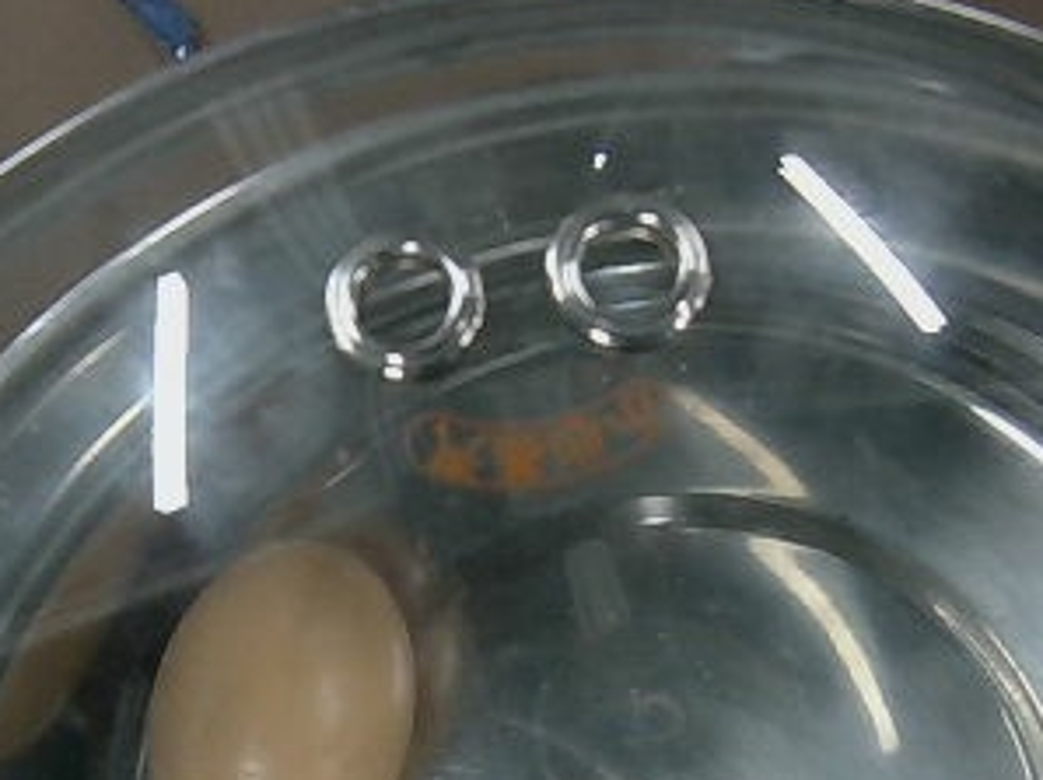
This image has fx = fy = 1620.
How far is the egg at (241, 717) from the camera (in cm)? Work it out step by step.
Real size ≈ 3.7 cm
Endpoints: (148, 717), (411, 717)
Apparent size = 411 − 148 = 263 px
Depth = focal length × real size ÷ apparent size = 1620 × 3.7 ÷ 263 = 22.8 cm
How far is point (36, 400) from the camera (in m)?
0.197
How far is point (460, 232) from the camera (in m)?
0.200
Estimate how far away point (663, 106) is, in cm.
19.3
